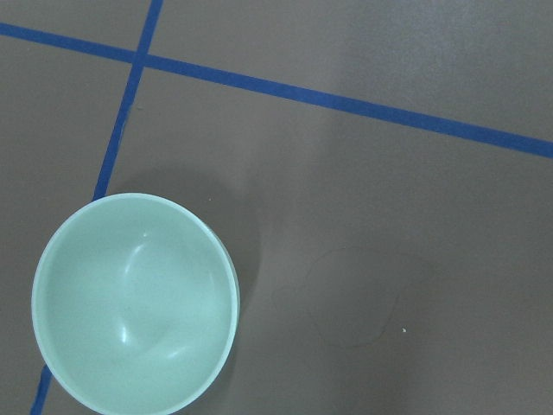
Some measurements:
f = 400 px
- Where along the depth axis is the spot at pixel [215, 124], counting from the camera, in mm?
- Maybe 295 millimetres.
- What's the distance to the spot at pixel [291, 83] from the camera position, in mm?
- 286 millimetres.
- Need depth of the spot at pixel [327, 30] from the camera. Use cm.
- 28.3 centimetres.
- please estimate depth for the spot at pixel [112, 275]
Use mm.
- Estimated at 288 millimetres.
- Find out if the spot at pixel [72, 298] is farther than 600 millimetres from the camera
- no
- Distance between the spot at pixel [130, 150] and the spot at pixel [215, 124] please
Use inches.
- Somewhere around 2.8 inches.
